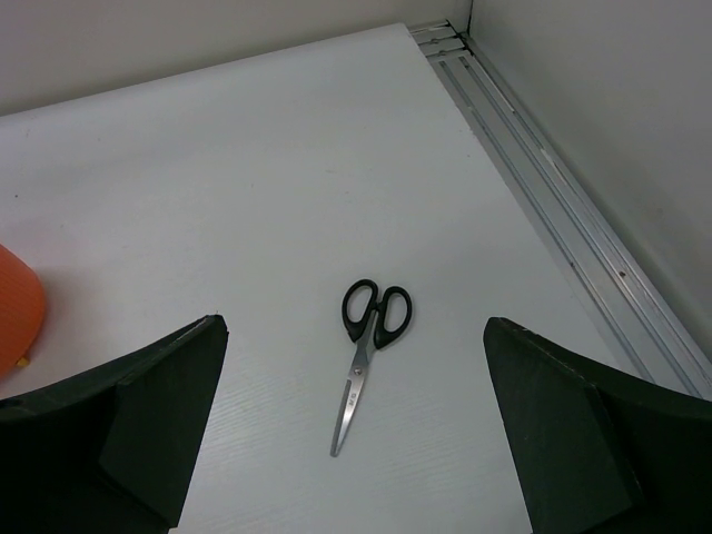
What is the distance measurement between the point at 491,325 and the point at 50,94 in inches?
26.37

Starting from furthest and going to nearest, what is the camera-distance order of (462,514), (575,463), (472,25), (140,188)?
(472,25)
(140,188)
(462,514)
(575,463)

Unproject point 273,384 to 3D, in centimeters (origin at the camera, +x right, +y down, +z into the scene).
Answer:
(-6.9, 10.4, 38.1)

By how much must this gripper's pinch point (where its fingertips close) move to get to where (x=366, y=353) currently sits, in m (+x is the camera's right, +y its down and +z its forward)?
(0.013, 0.057, 0.239)

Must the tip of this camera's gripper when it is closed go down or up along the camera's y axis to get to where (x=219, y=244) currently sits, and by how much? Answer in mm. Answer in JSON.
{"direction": "up", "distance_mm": 43}

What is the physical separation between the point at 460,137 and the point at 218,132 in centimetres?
29.2

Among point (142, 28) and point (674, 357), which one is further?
point (142, 28)

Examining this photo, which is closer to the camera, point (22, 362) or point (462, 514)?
point (462, 514)

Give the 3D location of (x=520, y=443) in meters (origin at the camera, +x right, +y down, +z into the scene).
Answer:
(0.045, 0.048, 0.117)

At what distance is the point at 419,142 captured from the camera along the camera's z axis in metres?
0.512

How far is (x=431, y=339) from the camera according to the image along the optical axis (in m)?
0.394

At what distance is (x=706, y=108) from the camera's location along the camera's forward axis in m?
0.365

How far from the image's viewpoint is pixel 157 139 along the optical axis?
1.761 ft

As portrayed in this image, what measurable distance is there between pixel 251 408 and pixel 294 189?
0.778 feet

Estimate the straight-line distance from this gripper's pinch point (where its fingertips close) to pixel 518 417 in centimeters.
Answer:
5.9

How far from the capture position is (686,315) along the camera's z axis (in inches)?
17.19

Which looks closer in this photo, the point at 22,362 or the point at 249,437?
the point at 249,437

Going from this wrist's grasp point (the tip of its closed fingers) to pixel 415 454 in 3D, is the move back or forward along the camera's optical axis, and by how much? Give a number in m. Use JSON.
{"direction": "forward", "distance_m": 0.198}

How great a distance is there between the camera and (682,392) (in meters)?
0.375

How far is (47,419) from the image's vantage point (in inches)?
2.59

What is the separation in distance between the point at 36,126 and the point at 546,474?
68.4cm

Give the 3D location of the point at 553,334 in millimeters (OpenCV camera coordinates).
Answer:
(180, 62, 391)

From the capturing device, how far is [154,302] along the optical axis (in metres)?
0.426

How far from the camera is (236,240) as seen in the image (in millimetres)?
456

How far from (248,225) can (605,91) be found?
0.405m

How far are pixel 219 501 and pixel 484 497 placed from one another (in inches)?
8.02

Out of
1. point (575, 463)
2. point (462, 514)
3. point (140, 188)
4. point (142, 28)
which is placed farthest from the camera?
point (142, 28)
